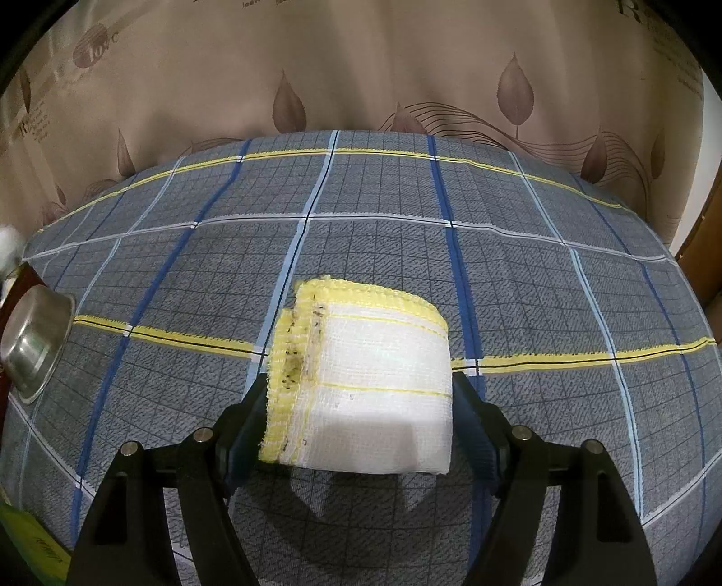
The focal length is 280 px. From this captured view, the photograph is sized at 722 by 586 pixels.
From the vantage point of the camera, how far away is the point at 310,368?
9.2 cm

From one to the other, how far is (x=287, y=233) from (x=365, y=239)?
0.055 metres

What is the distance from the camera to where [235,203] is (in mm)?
217

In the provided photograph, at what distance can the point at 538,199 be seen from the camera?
0.218 metres

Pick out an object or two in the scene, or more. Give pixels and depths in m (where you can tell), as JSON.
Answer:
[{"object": "leaf-print curtain", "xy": [361, 68], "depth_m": 0.213}, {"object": "bowl", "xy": [36, 343]}]

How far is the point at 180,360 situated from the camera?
12.6 cm

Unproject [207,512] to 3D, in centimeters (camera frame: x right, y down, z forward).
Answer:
(-3.4, 4.6, 4.2)

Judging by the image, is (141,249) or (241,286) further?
(141,249)

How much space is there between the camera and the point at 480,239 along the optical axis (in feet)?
0.583

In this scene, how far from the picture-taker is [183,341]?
0.134 m

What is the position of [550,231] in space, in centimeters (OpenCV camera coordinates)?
(16.2, -6.3, 18.9)

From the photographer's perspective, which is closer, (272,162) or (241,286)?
(241,286)

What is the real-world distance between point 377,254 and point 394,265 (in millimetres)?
13

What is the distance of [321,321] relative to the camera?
0.327ft

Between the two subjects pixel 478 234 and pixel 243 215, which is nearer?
pixel 478 234

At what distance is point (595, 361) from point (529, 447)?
10.5cm

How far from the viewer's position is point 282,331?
9.8 centimetres

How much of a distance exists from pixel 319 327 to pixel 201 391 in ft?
0.244
